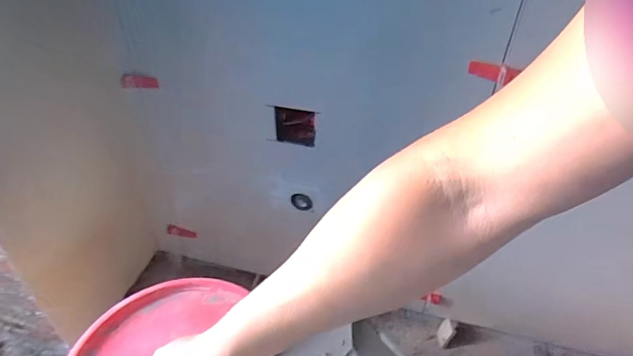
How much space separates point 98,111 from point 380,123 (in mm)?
480

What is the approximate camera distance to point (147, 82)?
2.464 ft

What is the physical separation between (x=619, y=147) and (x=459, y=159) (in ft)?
0.257

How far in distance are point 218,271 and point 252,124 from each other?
1.743 ft

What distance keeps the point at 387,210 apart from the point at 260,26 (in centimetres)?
43.8

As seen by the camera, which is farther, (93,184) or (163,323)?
(93,184)

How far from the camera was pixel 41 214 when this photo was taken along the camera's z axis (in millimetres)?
722

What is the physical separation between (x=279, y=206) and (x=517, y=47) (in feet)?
1.668

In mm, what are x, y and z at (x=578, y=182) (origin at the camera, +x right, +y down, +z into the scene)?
(131, 2, 216)

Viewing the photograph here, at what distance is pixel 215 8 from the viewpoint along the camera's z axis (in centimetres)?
61.5

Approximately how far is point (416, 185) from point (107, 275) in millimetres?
809

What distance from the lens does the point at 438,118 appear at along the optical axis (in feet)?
2.382

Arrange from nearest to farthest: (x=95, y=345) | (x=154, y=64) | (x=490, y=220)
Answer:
(x=490, y=220) → (x=95, y=345) → (x=154, y=64)

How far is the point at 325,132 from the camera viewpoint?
75.9cm

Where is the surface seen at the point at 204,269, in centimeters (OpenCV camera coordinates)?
(-29.9, 24.2, 114.5)

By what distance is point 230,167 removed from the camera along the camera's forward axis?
825 mm

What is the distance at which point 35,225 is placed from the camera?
72.2 centimetres

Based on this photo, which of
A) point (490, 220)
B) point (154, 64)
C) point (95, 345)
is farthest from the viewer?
point (154, 64)

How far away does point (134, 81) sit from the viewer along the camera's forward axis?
76.5 centimetres

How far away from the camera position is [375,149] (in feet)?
2.544

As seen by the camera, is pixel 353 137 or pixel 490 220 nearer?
pixel 490 220

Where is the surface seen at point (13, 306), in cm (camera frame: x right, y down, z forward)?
(-59.3, 25.2, 84.2)
